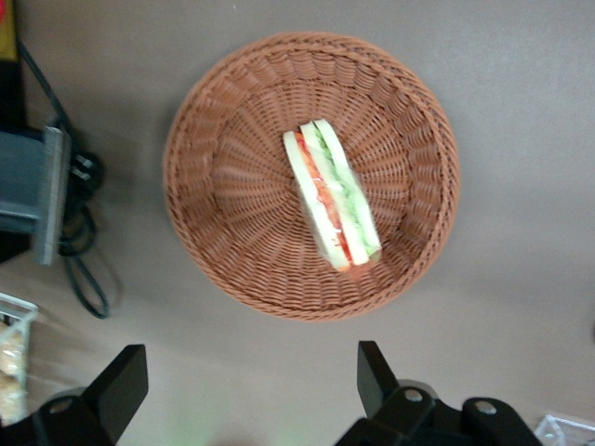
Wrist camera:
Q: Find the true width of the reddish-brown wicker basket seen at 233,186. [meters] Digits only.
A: 0.287
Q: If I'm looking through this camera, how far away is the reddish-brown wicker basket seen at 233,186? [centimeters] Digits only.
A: 40.5
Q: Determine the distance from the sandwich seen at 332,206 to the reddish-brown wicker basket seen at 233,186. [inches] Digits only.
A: 5.6
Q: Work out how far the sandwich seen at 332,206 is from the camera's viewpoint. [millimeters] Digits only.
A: 310
